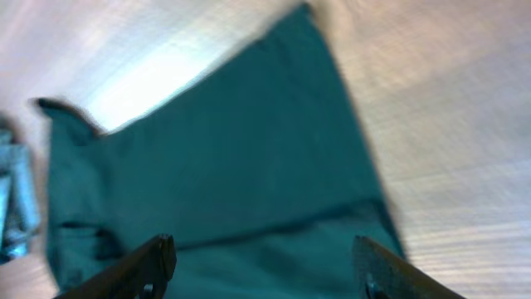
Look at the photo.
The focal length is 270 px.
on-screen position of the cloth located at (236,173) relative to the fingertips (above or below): Above.
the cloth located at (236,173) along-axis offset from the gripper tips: 18 cm.
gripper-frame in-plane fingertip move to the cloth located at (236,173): Left by 3 cm / down by 7 cm.
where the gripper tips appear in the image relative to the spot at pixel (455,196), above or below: Below.
